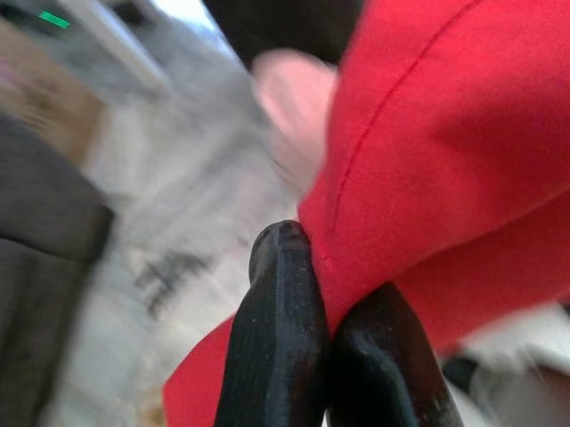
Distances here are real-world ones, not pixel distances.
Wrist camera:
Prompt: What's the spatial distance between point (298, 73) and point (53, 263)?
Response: 64.9 centimetres

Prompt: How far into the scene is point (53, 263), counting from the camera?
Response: 76.7 centimetres

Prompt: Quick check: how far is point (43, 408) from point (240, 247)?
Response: 58.2 centimetres

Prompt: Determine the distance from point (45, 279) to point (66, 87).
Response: 47.7 centimetres

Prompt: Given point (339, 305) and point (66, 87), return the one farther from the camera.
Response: point (66, 87)

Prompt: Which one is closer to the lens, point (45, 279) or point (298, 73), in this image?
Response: point (298, 73)

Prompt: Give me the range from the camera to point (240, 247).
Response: 80.6 centimetres

